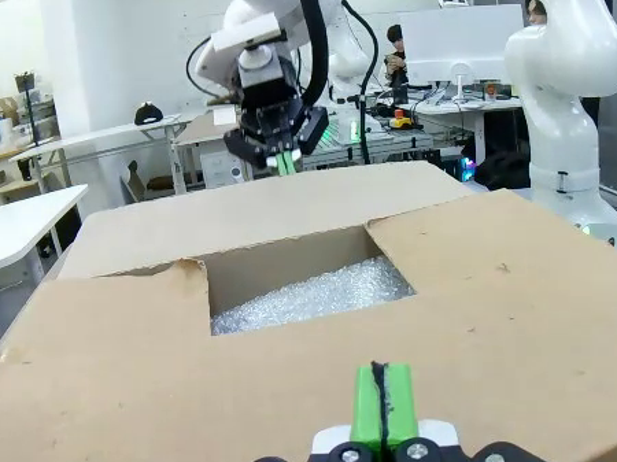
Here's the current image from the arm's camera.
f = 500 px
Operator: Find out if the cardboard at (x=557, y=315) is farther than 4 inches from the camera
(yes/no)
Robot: Yes.
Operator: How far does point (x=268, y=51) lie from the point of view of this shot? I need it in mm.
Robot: The camera is 556 millimetres from point (x=268, y=51).
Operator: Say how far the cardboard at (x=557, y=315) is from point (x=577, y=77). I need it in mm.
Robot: Best guess: 535 millimetres.
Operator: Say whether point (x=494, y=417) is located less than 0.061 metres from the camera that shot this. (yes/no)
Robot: No.
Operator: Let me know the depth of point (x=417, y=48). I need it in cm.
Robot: 220.8 centimetres from the camera.
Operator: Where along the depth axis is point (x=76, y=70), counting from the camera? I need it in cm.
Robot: 328.1 centimetres or so.
